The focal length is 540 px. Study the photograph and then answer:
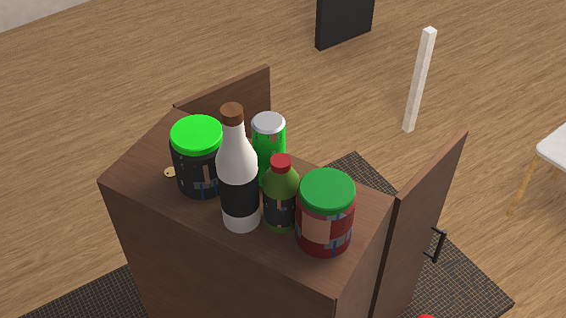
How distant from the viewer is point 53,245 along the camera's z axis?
99.78 inches

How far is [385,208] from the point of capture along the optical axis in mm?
883

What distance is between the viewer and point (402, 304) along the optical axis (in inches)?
54.55

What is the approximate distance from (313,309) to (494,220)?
2.058 m

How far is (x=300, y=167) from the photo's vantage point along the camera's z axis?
946mm

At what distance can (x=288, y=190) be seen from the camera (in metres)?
0.781

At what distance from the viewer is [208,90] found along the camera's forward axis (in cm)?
109.4

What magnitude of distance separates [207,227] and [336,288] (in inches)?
8.89

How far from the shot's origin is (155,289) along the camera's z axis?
112.9cm

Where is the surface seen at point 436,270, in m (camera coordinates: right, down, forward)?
(0.434, 0.315, 1.536)

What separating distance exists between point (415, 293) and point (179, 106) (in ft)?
2.784

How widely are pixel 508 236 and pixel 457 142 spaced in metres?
1.790

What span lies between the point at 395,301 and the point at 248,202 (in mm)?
652

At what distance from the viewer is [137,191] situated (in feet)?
2.985

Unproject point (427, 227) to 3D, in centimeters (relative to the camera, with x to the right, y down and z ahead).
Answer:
(30.7, 14.5, 115.6)

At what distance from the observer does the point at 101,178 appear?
931mm

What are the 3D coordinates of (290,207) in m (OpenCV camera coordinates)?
(0.011, 0.073, 0.808)
